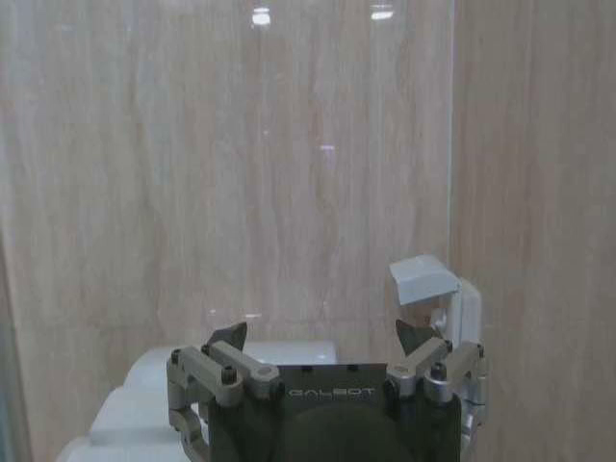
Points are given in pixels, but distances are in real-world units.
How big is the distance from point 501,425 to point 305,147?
0.543 meters

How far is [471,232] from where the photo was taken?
60.9 centimetres

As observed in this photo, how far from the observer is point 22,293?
75.2 centimetres

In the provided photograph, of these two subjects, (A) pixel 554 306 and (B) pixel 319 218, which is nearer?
(A) pixel 554 306

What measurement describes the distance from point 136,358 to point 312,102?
24.69 inches

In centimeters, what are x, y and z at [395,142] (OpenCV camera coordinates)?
(18.9, -15.3, 68.8)

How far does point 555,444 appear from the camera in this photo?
397 mm

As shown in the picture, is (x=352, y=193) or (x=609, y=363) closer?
(x=609, y=363)

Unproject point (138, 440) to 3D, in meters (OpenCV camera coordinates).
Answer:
(-0.255, 0.230, 0.457)

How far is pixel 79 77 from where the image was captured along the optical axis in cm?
70.4

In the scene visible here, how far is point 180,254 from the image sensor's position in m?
0.730

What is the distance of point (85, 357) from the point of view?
76.3cm

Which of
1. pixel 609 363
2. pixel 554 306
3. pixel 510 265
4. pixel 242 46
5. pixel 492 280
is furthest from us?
pixel 242 46

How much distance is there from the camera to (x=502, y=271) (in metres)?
0.505

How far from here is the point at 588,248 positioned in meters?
0.344

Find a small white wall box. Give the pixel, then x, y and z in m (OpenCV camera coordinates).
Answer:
(423, 279), at (0.211, 0.063, 0.578)

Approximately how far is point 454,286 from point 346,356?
287 mm

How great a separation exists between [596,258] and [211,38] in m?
0.719
